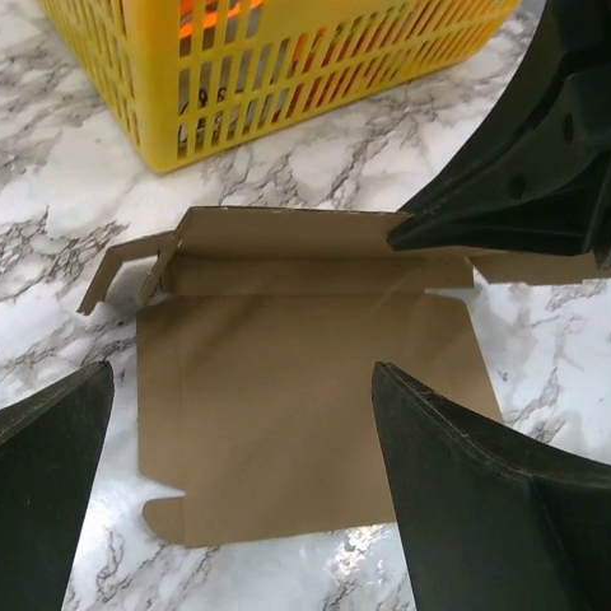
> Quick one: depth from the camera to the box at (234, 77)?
~318 millimeters
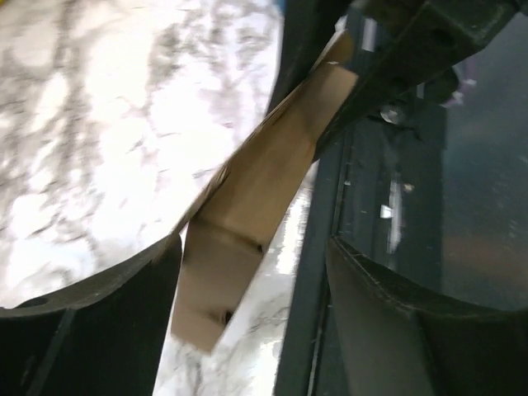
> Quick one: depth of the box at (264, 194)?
~146 millimeters
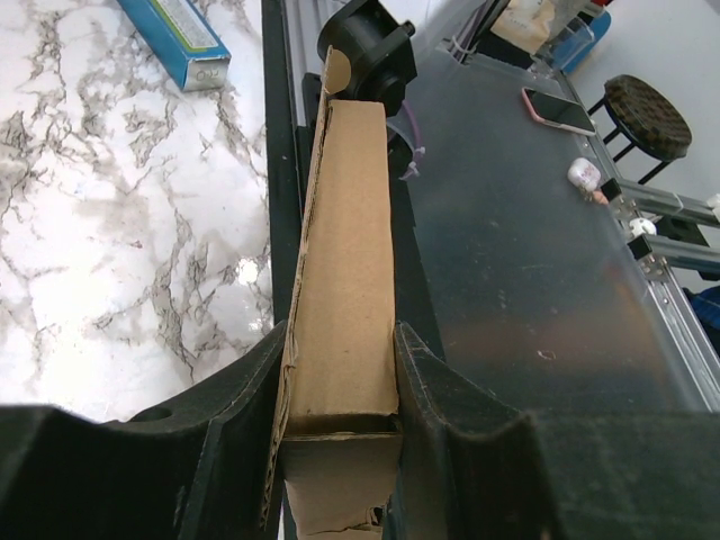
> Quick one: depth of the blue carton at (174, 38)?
~423 millimeters
